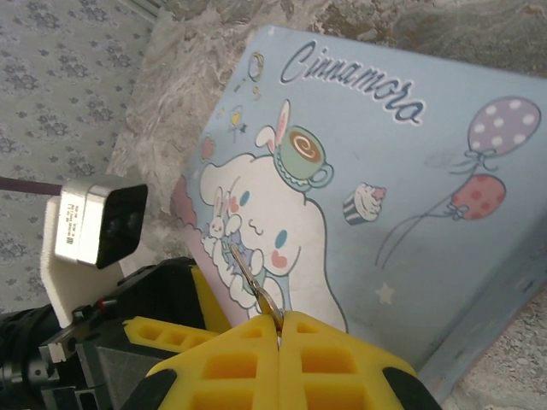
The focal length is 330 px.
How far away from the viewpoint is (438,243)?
9.9 cm

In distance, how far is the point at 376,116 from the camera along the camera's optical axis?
12.3 cm

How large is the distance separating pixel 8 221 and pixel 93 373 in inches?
23.49

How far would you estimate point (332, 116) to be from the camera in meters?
0.14

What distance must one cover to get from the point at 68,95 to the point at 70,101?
0.01m

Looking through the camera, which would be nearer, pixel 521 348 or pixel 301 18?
pixel 521 348

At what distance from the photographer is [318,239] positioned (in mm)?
129

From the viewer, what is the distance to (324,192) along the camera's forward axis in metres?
0.13

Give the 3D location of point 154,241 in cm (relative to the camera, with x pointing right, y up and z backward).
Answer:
(-14.2, -4.2, -39.3)

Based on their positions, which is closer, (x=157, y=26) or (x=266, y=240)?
(x=266, y=240)

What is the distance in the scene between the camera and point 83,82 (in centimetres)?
62.9

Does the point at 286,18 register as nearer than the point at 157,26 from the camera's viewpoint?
Yes

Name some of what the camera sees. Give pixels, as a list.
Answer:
- small silvery key (248, 272)

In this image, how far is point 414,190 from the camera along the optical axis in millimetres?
107

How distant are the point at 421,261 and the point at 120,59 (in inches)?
29.01

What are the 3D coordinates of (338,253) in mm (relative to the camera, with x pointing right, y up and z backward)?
(23, -18, -122)

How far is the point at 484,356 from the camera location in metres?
0.14

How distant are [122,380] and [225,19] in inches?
16.23
